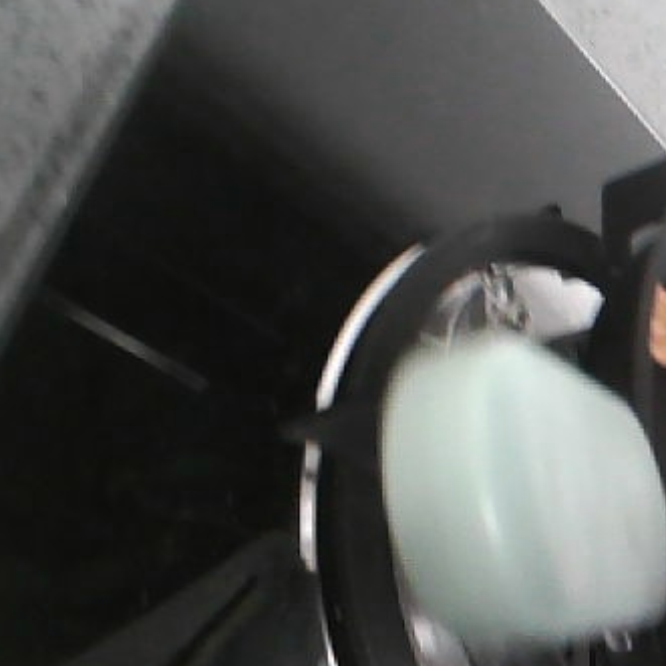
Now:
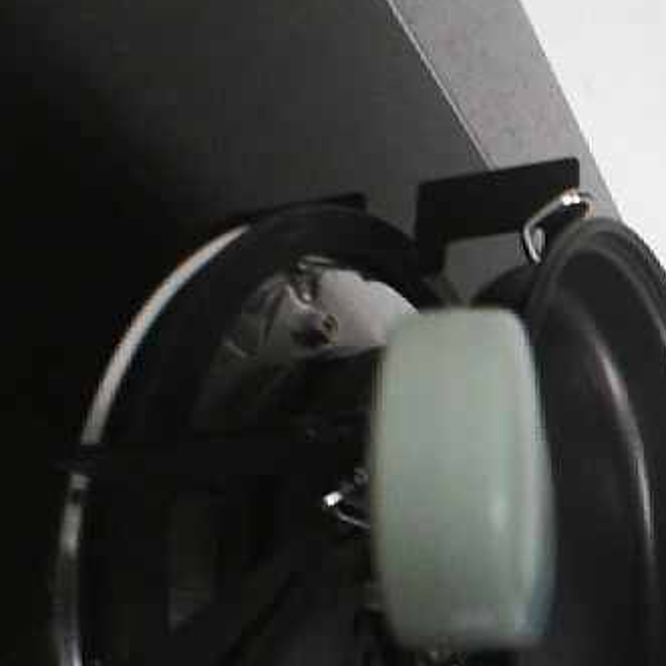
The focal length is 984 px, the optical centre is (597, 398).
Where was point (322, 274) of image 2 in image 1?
[516, 276]
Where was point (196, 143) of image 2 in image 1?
[392, 175]
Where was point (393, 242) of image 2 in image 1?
[578, 241]
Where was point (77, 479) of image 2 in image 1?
[307, 457]
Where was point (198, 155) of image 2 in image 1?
[395, 185]
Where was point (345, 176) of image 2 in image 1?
[535, 190]
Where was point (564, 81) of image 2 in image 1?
out of view
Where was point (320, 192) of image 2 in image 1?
[513, 207]
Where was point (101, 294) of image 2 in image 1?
[319, 306]
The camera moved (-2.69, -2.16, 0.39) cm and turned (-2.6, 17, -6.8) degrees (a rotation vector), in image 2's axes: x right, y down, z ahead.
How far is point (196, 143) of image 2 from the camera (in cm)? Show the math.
Match in image 1: (392, 175)
Lens distortion: small
Without the rotation = (392, 175) rotated by (2.6, -17, 6.8) degrees = (89, 55)
Parallax in x = 89 - 196 = -107 px
Pixels from centre = 89 - 597 = -508 px
Depth = (focal length * move right - pixels from centre * move ahead) / parallax = (984 * (-2.69) - (-508) * 0.39) / (-107) = (-2646.96 - (-198.12)) / (-107) = -2448.84 / (-107) = 22.9 cm
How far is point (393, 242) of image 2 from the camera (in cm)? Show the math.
Match in image 1: (578, 241)
Lens distortion: small
Without the rotation = (578, 241) rotated by (2.6, -17, 6.8) degrees = (298, 166)
Parallax in x = 298 - 393 = -95 px
Pixels from centre = 298 - 597 = -299 px
Depth = (focal length * move right - pixels from centre * move ahead) / parallax = (984 * (-2.69) - (-299) * 0.39) / (-95) = (-2646.96 - (-116.61)) / (-95) = -2530.35 / (-95) = 26.6 cm
